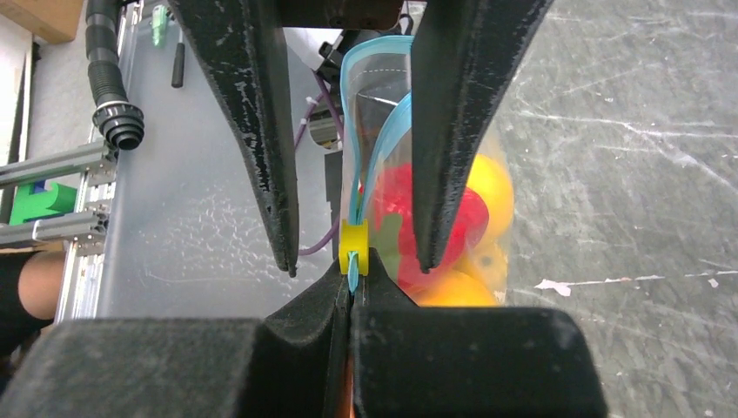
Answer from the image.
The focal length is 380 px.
i need the depth for the spot at pixel (37, 288)
Don't use digits.
Answer: sixty-eight centimetres
Which object lies further away from the lens, the spot at pixel (632, 383) or the spot at pixel (309, 70)?
Answer: the spot at pixel (309, 70)
Distance of the spot at pixel (435, 165) from the lens? Don't use digits.
Answer: nine centimetres
How far is the spot at pixel (627, 311) from me, looking through this camera? Don't use digits.
Answer: thirty-five centimetres
Tell me the distance from the viewpoint to the spot at pixel (585, 257). Don't use digits.
Answer: thirty-eight centimetres
Depth estimate for the spot at pixel (597, 146), please. Don't use digits.
Answer: forty centimetres
